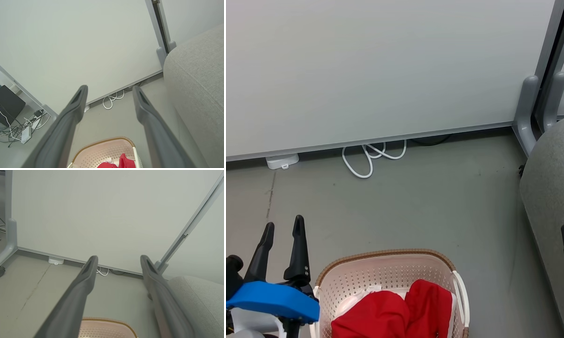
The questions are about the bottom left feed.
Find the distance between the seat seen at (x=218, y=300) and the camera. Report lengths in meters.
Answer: 0.444 m
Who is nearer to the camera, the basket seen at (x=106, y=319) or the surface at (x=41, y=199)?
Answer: the basket seen at (x=106, y=319)
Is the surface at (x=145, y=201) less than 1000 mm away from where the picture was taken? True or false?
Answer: true
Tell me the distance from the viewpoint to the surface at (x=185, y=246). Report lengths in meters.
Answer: 0.794 m
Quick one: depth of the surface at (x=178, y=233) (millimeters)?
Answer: 730 mm
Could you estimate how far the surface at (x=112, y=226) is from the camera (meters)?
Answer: 0.674 m
